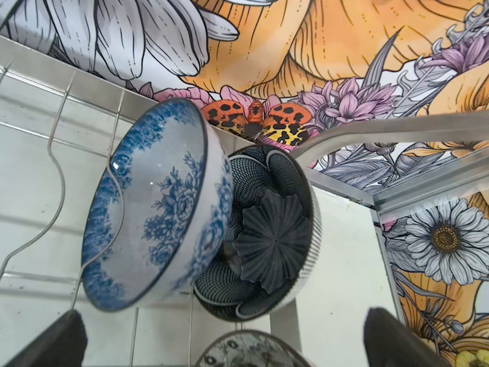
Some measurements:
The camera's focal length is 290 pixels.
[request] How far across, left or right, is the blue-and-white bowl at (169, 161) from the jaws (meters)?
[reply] Estimate: 0.039 m to the left.
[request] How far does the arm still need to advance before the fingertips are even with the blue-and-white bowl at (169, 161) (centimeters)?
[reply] It's 12.9 cm.
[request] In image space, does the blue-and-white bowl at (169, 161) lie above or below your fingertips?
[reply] The blue-and-white bowl at (169, 161) appears above the fingertips in the picture.
